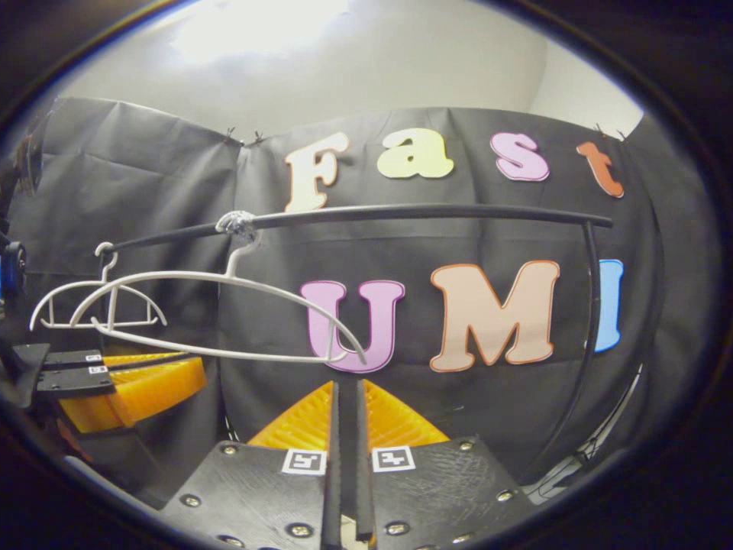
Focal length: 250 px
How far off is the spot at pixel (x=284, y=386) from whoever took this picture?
604 millimetres
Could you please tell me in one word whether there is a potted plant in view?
No
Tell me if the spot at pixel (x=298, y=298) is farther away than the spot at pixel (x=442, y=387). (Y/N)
N
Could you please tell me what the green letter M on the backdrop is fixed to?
The letter M is actually tan or peach with an orange-brown edge, and it is on a black cloth backdrop.
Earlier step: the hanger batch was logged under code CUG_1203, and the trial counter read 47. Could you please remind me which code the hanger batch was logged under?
CUG_1203
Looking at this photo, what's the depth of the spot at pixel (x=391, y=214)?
254 millimetres
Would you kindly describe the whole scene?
A fisheye view shows a gripper with orange fingers in front of a dark rail with pale hangers on it. Behind it, colourful letters are displayed on a black cloth backdrop, and a second orange-fingered gripper is at the left.
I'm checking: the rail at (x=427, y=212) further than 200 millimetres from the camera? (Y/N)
Y
